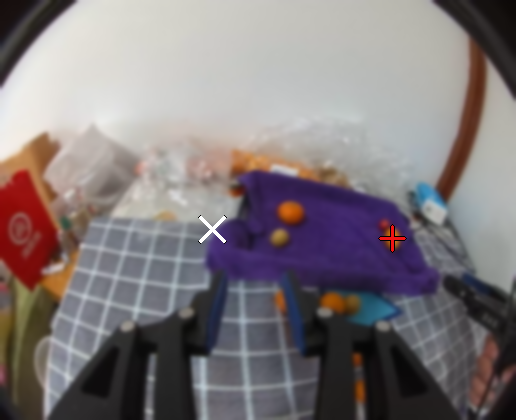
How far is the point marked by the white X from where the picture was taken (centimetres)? 28.9
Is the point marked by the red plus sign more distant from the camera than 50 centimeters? No
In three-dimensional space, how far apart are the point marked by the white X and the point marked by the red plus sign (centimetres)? 30.9
